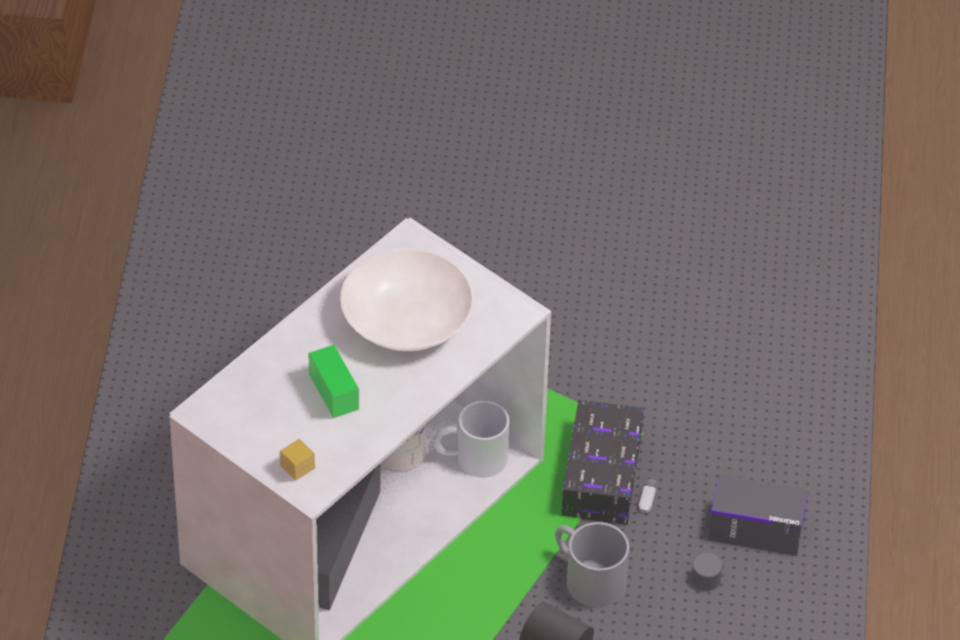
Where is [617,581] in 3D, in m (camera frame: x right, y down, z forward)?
(0.190, 0.362, 5.076)

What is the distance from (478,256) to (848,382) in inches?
23.37

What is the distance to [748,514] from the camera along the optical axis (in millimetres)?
5127

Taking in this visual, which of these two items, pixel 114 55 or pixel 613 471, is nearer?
pixel 613 471

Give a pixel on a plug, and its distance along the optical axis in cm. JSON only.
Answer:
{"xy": [647, 496], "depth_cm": 521.9}

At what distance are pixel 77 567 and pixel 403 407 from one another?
1.846 feet

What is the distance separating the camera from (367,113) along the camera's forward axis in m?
5.720

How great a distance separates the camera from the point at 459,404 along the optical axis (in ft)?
17.474

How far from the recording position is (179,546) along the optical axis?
510.6 centimetres

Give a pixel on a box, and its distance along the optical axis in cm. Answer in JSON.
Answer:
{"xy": [758, 515], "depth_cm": 512.6}

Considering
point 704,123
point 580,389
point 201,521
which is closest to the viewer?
point 201,521

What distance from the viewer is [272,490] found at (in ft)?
15.787

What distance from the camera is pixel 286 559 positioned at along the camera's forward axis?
4902mm

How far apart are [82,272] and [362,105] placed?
1.093 metres

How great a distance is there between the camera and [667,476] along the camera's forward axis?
17.256 ft

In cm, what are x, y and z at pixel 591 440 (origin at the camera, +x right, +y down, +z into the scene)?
(15.9, 17.2, 521.8)

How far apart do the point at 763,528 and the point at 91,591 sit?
0.943m

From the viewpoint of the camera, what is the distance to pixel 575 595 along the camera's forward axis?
16.754 feet

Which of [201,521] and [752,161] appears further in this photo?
[752,161]
